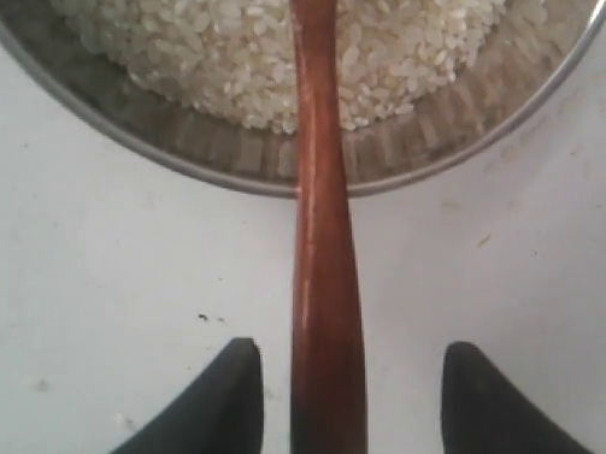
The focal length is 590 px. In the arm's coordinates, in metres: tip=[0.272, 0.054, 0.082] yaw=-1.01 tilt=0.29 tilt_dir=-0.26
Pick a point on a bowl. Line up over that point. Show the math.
Bowl: pixel (530, 52)
Spot straight below the gripper: (351, 410)
Gap right in the picture ≈ 0.045 m
Gap up in the picture ≈ 0.075 m
Picture right, in the arm's axes = (cos(yaw), sin(yaw)) = (cos(-1.01), sin(-1.01)) = (0.532, -0.847)
Picture up, in the arm's axes = (-sin(yaw), cos(yaw)) = (0.847, 0.532)
Move = gap right × picture right + gap up × picture up = 0.045 × (0.532, -0.847) + 0.075 × (0.847, 0.532) = (0.087, 0.002) m
New position = tip + move = (0.272, 0.054) + (0.087, 0.002) = (0.359, 0.056) m
Distance to move = √(0.087² + 0.002²) = 0.087 m
Lined up already (within 0.02 m)? 0.087 ≥ 0.02, so no
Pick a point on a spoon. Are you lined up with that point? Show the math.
Spoon: pixel (327, 337)
Spot straight below the gripper: (351, 410)
Gap right in the picture ≈ -0.007 m
Gap up in the picture ≈ 0.017 m
Picture right, in the arm's axes = (cos(yaw), sin(yaw)) = (cos(-1.01), sin(-1.01)) = (0.532, -0.847)
Picture up, in the arm's axes = (-sin(yaw), cos(yaw)) = (0.847, 0.532)
Move = gap right × picture right + gap up × picture up = -0.007 × (0.532, -0.847) + 0.017 × (0.847, 0.532) = (0.011, 0.015) m
New position = tip + move = (0.272, 0.054) + (0.011, 0.015) = (0.283, 0.069) m
Distance to move = √(0.011² + 0.015²) = 0.019 m
Lined up (within 0.02 m)? 0.019 < 0.02, so yes
